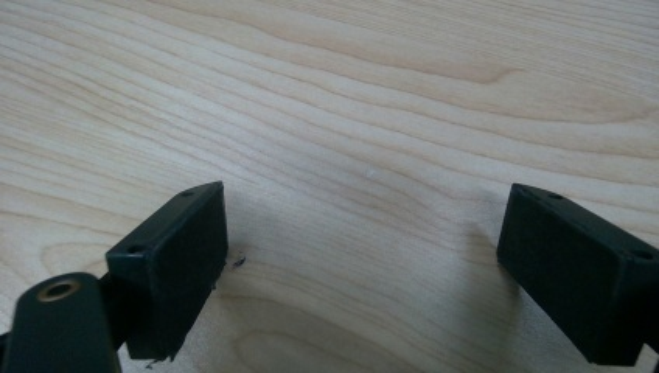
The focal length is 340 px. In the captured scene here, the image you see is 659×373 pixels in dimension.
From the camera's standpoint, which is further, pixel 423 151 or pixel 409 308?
pixel 423 151

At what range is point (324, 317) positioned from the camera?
0.09 m

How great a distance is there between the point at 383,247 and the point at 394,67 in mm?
76

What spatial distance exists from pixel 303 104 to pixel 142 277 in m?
0.09

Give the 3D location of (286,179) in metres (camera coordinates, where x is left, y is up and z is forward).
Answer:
(0.014, 0.002, 0.113)

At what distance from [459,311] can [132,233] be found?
0.08 meters

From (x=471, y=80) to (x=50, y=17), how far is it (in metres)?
0.19

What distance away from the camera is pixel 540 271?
0.246 feet

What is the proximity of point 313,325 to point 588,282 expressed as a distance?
6.4 centimetres

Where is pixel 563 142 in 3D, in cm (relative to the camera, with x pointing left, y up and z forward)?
(-8.3, 1.6, 11.9)

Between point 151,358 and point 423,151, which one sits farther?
point 423,151

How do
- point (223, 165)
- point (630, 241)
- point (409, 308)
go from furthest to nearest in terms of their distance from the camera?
point (223, 165) > point (409, 308) > point (630, 241)

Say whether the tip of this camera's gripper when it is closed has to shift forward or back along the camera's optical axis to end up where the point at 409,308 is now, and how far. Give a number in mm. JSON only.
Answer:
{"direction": "back", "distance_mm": 18}

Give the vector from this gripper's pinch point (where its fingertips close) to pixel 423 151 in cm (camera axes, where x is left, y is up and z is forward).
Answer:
(-2.4, 1.9, 0.6)

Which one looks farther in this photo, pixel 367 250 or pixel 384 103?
pixel 384 103

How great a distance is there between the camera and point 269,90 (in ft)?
0.43

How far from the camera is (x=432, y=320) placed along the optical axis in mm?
93

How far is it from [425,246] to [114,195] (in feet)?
0.34

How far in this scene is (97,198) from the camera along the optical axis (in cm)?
11.1

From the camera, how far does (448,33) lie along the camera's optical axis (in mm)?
145

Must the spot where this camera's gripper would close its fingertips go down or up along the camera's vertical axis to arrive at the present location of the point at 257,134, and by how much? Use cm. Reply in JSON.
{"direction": "up", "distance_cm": 2.5}

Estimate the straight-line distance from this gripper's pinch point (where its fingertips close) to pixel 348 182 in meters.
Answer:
0.008

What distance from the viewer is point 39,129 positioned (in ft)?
0.41

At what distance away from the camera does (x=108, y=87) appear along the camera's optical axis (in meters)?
0.13

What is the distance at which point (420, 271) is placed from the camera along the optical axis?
9.9 centimetres

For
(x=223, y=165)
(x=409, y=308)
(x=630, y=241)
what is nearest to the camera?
(x=630, y=241)

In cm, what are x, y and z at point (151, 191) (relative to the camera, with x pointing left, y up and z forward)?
(5.9, -0.2, 11.2)
